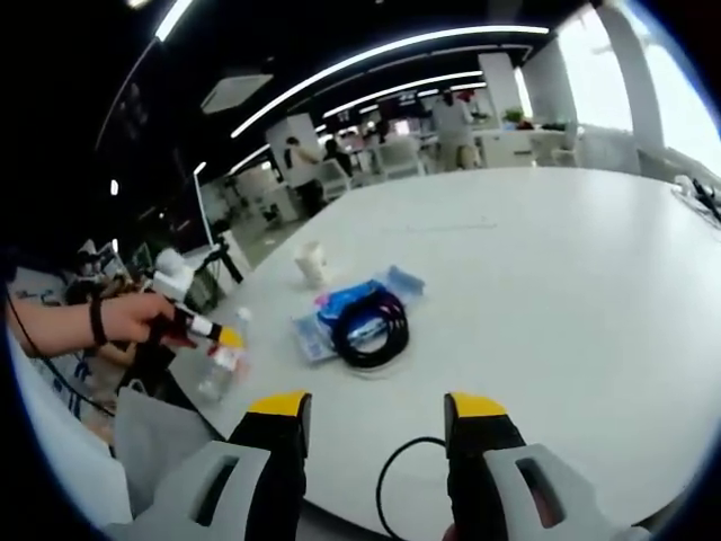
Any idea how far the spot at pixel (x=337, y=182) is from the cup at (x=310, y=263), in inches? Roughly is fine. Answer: 106 in.
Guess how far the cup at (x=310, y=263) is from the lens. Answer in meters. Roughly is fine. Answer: 0.47 m.
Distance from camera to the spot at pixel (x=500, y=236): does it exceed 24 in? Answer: No.
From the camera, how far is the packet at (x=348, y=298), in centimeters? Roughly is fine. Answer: 39 cm.
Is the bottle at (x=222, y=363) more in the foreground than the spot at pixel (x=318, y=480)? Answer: No.
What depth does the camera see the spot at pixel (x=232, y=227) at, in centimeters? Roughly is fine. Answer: 456 cm.
